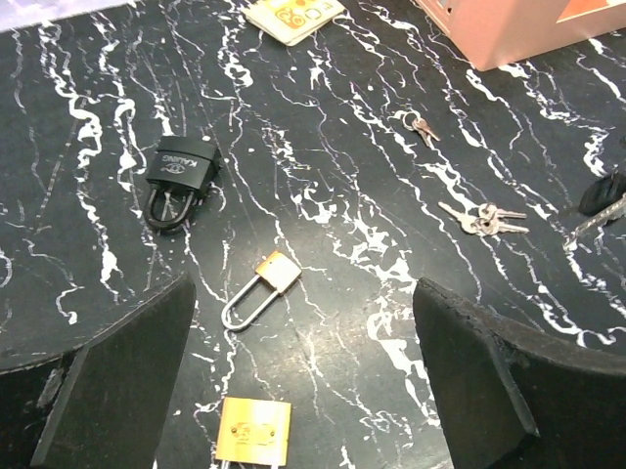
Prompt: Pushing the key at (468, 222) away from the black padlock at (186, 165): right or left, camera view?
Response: Right.

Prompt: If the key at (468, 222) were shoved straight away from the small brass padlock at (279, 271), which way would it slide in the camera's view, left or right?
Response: Right.

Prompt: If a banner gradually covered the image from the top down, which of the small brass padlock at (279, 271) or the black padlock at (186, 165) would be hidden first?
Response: The black padlock.

